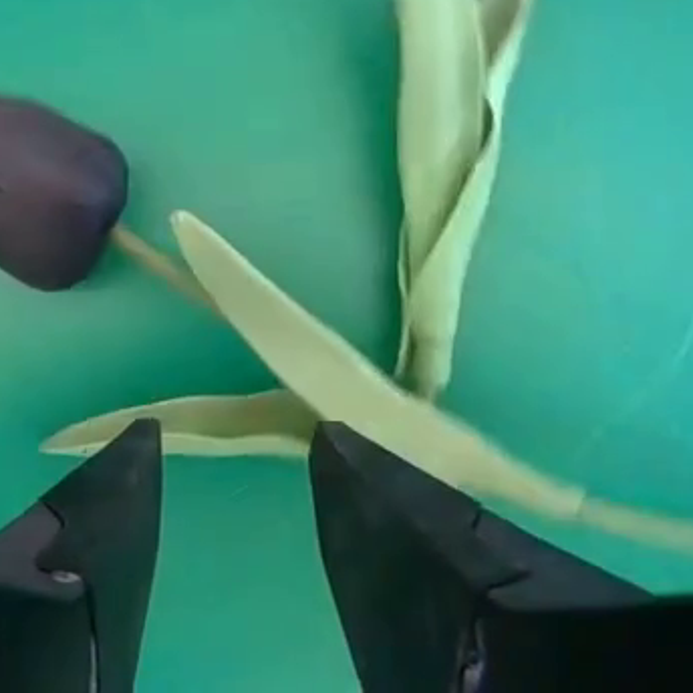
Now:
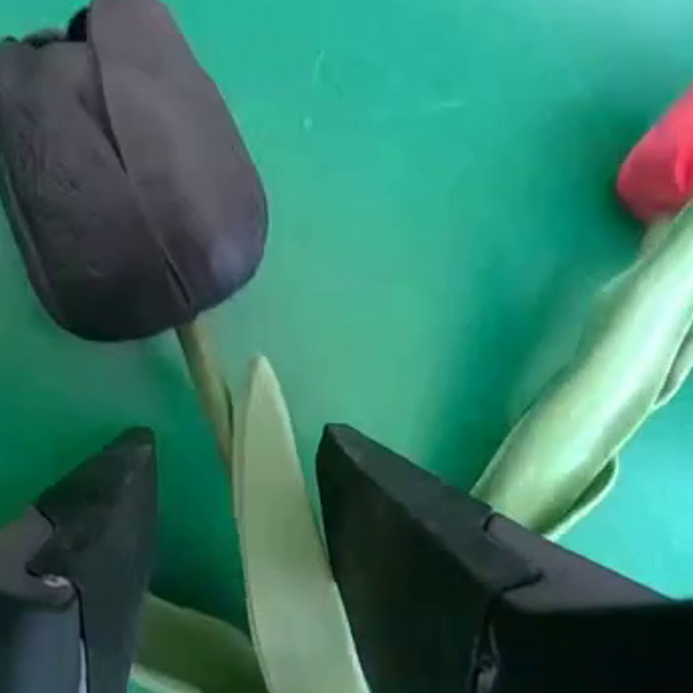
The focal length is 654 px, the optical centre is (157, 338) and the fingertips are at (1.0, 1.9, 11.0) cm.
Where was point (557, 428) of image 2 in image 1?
[420, 115]
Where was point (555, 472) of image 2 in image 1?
[439, 148]
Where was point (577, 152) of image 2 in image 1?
out of view
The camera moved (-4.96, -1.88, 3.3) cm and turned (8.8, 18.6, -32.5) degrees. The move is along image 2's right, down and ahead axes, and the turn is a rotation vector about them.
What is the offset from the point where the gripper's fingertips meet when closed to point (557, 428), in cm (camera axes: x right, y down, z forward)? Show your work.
In image 1: (420, 115)
Lens distortion: small
Without the rotation = (420, 115) rotated by (-8.8, -18.6, 32.5) degrees = (243, 332)
Disparity in x = 243 − 557 = -314 px
Pixels from centre = 243 − 157 = 86 px
Depth = (focal length × move right − pixels from centre × move ahead) / disparity = (654 × (-4.96) − 86 × 3.3) / (-314) = (-3243.84 − 283.8) / (-314) = -3527.64 / (-314) = 11.2 cm
Right of the camera = (x − centre x) × depth / focal length = (557 − 157) × 11.2 / 654 = 6.9 cm
Down from the camera = (y − centre y) × depth / focal length = (428 − 338) × 11.2 / 654 = 1.5 cm
Offset = (right, down, depth) − fingertips = (6.9, 1.5, 11.2) − (1.0, 1.9, 11.0) = (5.9, -0.4, 0.2) cm
Is that point where the fingertips would close? no
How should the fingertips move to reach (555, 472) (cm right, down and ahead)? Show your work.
In image 1: (439, 148)
Lens distortion: small
Without the rotation = (439, 148) rotated by (-8.8, -18.6, 32.5) degrees = (242, 366)
Disparity in x = 242 − 555 = -313 px
Pixels from centre = 242 − 157 = 85 px
Depth = (focal length × move right − pixels from centre × move ahead) / disparity = (654 × (-4.96) − 85 × 3.3) / (-313) = (-3243.84 − 280.5) / (-313) = -3524.34 / (-313) = 11.3 cm
Right of the camera = (x − centre x) × depth / focal length = (555 − 157) × 11.3 / 654 = 6.9 cm
Down from the camera = (y − centre y) × depth / focal length = (472 − 338) × 11.3 / 654 = 2.3 cm
Offset = (right, down, depth) − fingertips = (6.9, 2.3, 11.3) − (1.0, 1.9, 11.0) = (5.9, 0.4, 0.3) cm
Is that point where the fingertips would close? no
